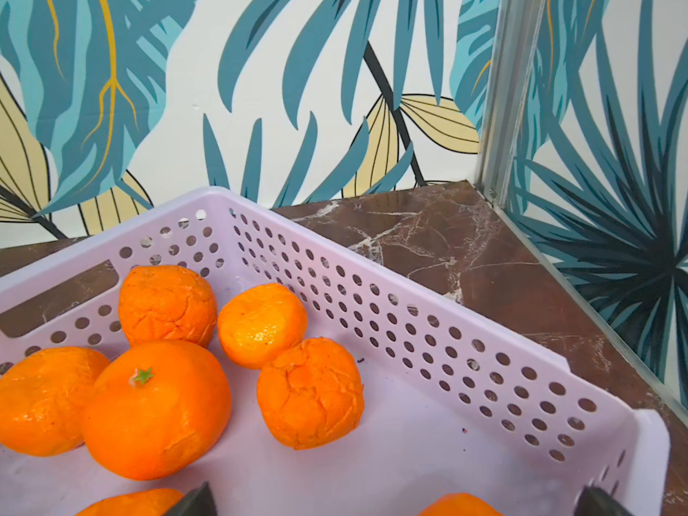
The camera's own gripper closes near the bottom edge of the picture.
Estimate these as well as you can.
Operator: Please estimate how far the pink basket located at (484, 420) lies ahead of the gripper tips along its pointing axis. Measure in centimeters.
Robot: Approx. 11.5cm.
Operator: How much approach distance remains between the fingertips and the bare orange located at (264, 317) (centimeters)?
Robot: About 15.8cm along the axis.
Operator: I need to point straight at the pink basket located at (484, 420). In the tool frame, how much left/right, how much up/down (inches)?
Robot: You'd move 2.2in right and 3.3in down.
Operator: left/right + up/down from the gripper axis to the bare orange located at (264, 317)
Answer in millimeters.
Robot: Move 90mm left and 38mm down.
